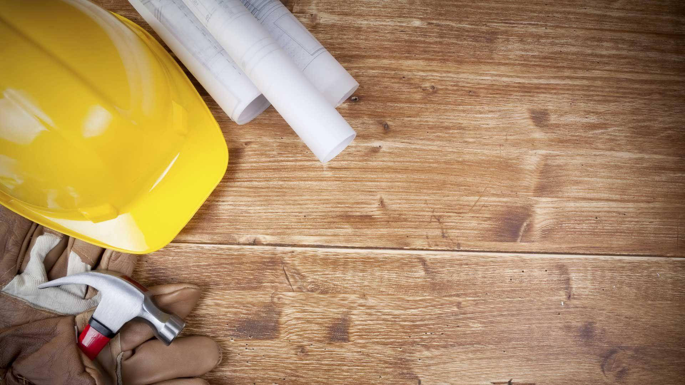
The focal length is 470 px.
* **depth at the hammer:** 40.9 cm
